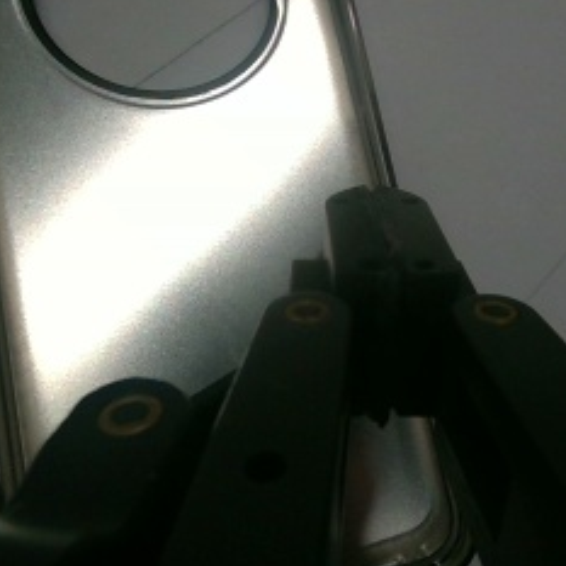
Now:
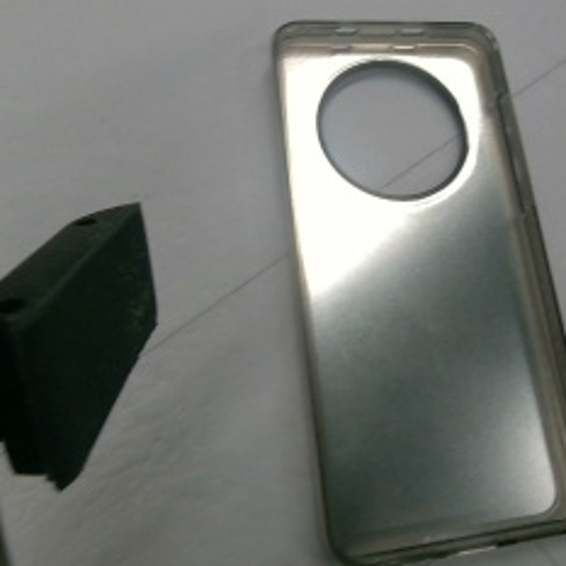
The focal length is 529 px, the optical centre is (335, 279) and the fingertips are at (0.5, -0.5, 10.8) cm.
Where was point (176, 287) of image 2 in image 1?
out of view
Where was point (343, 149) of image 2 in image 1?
[74, 26]
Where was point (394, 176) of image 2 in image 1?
[163, 62]
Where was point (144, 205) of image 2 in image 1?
out of view
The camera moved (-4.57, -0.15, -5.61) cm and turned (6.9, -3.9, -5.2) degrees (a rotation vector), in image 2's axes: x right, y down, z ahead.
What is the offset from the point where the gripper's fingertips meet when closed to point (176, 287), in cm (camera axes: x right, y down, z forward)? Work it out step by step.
Match in image 1: out of view, so can't triangulate
Depth by eye ≈ 15.4 cm
Right of the camera = (x − centre x) × depth ÷ focal length = (176 − 335) × 15.4 ÷ 529 = -4.6 cm
Down from the camera = (y − centre y) × depth ÷ focal length = (287 − 279) × 15.4 ÷ 529 = 0.2 cm
Offset = (right, down, depth) − fingertips = (-4.6, 0.2, 15.4) − (0.5, -0.5, 10.8) = (-5.1, 0.7, 4.6) cm
Would closing now pinch that exact spot? no
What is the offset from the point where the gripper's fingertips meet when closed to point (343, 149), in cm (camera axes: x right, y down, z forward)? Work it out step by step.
Match in image 1: (74, 26)
Lens distortion: small
Corrected for the turn = (74, 26) rotated by (-6.9, 3.9, 5.2) degrees = (148, 87)
Shift in x = 148 − 343 = -195 px
Pixels from centre = 148 − 335 = -187 px
Depth = (focal length × move right − pixels from centre × move ahead) ÷ shift = (529 × (-4.57) − (-187) × (-5.61)) ÷ (-195) = (-2417.53 − 1049.07) ÷ (-195) = -3466.6 ÷ (-195) = 17.8 cm
Right of the camera = (x − centre x) × depth ÷ focal length = (343 − 335) × 17.8 ÷ 529 = 0.3 cm
Down from the camera = (y − centre y) × depth ÷ focal length = (149 − 279) × 17.8 ÷ 529 = -4.4 cm
Offset = (right, down, depth) − fingertips = (0.3, -4.4, 17.8) − (0.5, -0.5, 10.8) = (-0.2, -3.9, 7.0) cm
Would closing now pinch that exact spot? no
